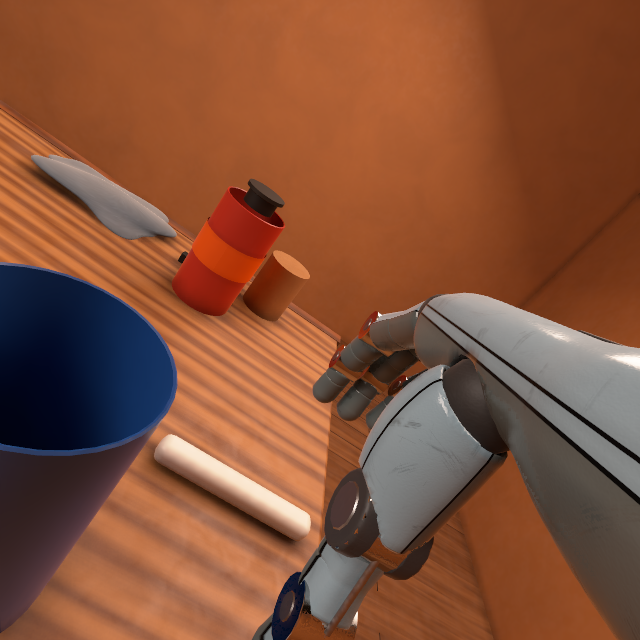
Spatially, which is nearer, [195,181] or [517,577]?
[517,577]

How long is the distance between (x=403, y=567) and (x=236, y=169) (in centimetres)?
281.3

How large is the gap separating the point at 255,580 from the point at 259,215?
62.8 centimetres

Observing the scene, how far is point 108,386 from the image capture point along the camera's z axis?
1.095 ft

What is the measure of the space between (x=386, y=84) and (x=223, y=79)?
0.961 metres

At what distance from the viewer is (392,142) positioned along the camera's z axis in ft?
8.327

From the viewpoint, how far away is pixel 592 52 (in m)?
2.284

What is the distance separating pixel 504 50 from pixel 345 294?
1687mm

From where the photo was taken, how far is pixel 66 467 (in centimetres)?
20.3

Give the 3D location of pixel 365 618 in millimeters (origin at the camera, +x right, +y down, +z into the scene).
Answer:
(152, 996, 1391)

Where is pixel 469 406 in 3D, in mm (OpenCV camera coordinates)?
(36, 21, 99)

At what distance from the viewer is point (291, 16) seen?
2.321m

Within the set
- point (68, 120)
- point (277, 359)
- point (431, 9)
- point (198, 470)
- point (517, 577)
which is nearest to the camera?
point (198, 470)

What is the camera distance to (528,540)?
181.3cm

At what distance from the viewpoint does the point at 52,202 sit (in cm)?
78.2

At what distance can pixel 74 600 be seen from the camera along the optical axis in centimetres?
35.0

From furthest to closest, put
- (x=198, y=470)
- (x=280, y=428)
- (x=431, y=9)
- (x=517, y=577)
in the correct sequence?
(x=431, y=9)
(x=517, y=577)
(x=280, y=428)
(x=198, y=470)

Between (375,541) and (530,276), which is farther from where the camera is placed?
(530,276)

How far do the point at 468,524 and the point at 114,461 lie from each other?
232.7 centimetres

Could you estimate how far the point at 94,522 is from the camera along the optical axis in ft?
1.330

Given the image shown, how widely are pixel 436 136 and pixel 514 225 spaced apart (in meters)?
0.760

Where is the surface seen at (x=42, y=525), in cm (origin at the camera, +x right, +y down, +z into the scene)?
(-15.2, 11.3, 22.8)

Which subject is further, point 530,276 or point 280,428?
point 530,276
